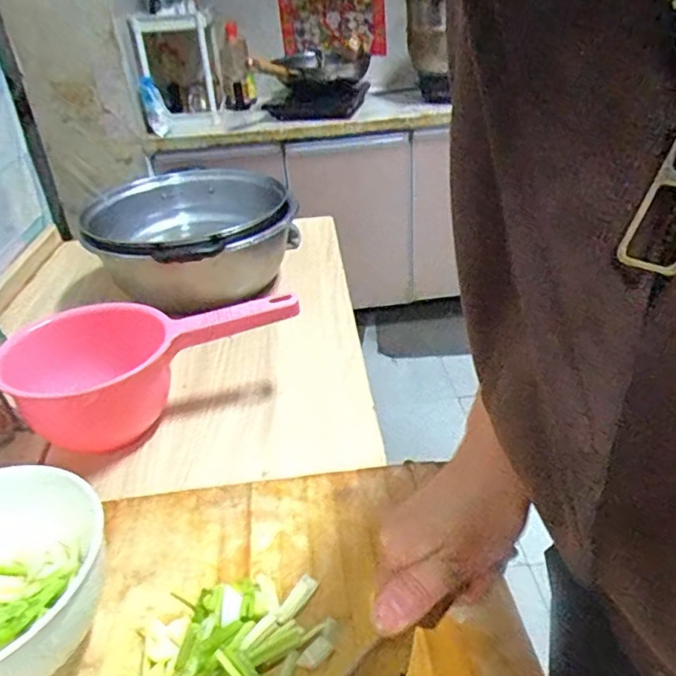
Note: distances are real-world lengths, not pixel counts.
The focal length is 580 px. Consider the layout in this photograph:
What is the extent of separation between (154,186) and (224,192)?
0.103 metres

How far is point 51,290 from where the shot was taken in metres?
0.848

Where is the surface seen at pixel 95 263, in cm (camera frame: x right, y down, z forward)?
(-38.7, -11.9, 93.0)

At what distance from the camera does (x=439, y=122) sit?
1.803 meters

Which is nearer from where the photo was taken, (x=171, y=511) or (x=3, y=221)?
(x=171, y=511)

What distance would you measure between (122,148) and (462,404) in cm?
122.0

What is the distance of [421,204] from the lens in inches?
73.33

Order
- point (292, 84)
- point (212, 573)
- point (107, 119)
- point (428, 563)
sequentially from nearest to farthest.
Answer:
point (428, 563), point (212, 573), point (107, 119), point (292, 84)

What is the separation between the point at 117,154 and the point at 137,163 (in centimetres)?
7.4

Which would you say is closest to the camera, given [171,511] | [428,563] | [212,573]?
[428,563]

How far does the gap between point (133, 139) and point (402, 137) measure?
779 mm

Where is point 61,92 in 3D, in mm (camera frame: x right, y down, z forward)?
(-728, -647, 1538)

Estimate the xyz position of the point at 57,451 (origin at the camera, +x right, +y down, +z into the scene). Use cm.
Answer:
(-26.4, 10.6, 55.1)

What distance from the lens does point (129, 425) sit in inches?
21.41

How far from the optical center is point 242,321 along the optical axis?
1.836ft

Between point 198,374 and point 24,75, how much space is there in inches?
49.53

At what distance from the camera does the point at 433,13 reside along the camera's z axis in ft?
5.774

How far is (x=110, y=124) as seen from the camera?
5.323 feet

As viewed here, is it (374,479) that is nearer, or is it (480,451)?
(480,451)

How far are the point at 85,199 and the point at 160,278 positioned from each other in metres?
1.121

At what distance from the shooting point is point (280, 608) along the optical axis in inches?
14.66

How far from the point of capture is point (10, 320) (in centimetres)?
76.7
